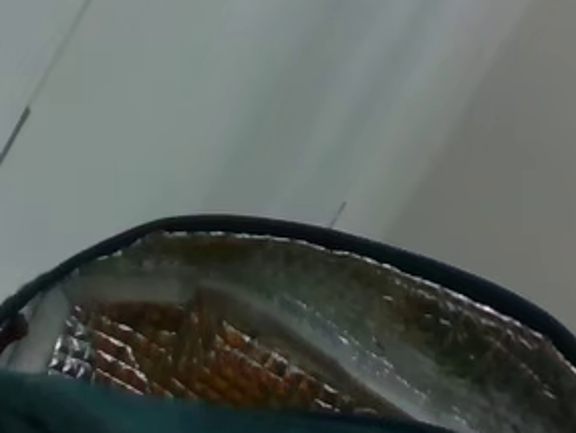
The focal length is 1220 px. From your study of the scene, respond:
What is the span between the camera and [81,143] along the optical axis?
73.3 cm

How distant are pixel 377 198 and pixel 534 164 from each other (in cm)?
33.4

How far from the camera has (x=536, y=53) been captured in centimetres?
177.9

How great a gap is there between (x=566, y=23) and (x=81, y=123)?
46.88 inches

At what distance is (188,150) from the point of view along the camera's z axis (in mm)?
897

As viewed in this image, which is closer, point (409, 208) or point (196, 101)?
point (196, 101)

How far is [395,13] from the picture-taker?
1.175m

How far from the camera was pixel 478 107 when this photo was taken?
1.792 meters

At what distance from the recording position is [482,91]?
1.787 m

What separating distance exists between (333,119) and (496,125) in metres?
0.655

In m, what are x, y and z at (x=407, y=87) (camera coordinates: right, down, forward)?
(0.132, -0.143, 1.375)

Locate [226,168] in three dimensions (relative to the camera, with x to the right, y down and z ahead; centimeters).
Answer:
(-4.9, -3.9, 99.2)

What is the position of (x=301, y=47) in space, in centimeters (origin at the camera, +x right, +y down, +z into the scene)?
(1.1, -13.7, 98.9)

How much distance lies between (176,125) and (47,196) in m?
0.141

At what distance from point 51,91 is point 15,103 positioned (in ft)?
0.103

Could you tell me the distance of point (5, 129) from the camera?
2.111 feet

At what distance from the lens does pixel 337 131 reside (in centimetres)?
122.4

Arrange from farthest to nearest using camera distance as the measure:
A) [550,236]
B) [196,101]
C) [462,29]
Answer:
[550,236] > [462,29] > [196,101]

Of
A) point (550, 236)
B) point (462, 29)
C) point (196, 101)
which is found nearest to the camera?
point (196, 101)

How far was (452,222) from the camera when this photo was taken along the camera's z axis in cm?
180.1

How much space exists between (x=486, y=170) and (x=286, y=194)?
67.1cm
